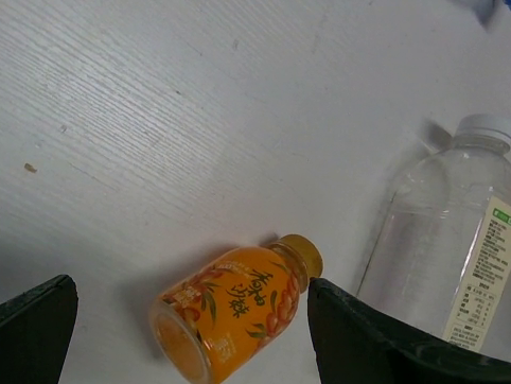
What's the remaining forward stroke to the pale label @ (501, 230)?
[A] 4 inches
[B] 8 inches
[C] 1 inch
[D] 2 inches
[A] 4 inches
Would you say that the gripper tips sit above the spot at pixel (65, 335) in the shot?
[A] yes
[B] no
[A] yes
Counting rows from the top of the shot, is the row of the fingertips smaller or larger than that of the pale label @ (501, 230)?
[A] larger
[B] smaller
[A] larger
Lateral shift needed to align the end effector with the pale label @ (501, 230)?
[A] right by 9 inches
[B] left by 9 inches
[A] right by 9 inches
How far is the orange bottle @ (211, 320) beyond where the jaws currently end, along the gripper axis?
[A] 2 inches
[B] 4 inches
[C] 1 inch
[C] 1 inch
